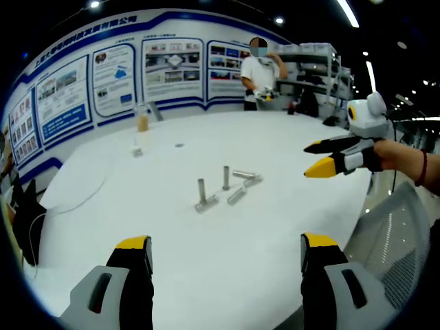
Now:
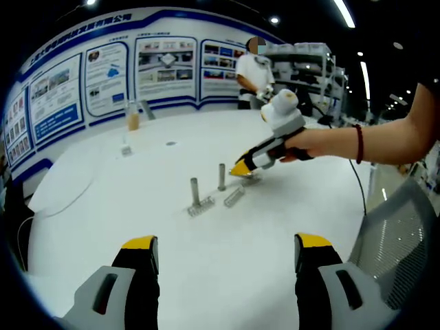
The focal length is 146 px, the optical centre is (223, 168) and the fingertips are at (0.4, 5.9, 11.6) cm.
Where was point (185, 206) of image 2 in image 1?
[193, 204]
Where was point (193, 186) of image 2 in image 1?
[200, 186]
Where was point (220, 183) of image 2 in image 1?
[224, 184]
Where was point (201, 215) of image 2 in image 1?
[207, 212]
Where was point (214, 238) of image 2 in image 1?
[217, 232]
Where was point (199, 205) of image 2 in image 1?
[206, 203]
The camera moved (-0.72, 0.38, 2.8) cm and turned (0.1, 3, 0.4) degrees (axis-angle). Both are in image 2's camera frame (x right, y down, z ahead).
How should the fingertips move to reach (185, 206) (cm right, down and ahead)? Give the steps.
Same point in image 1: (193, 204)
Lens distortion: small
Corrected for the turn = (193, 204) rotated by (-0.1, -3, -0.4) degrees = (185, 205)
Parallax in y = 205 - 206 = -1 px, too small to triangulate
Depth by eye ~ 25.6 cm
Right of the camera ~ -7.0 cm
Down from the camera ~ 7.0 cm
From the fingertips = (right, down, depth) - fingertips = (-7.0, 7.0, 25.6) - (0.4, 5.9, 11.6) = (-7.4, 1.1, 14.0) cm
Between the fingers? no
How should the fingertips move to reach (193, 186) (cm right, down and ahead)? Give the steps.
Same point in image 1: (200, 186)
Lens distortion: small
Corrected for the turn = (200, 186) rotated by (-0.1, -3, -0.4) degrees = (192, 187)
Parallax in x = 192 - 193 = -1 px, too small to triangulate
Depth by eye ~ 23.3 cm
Right of the camera ~ -4.9 cm
Down from the camera ~ 3.0 cm
From the fingertips = (right, down, depth) - fingertips = (-4.9, 3.0, 23.3) - (0.4, 5.9, 11.6) = (-5.3, -2.9, 11.7) cm
Between the fingers? no
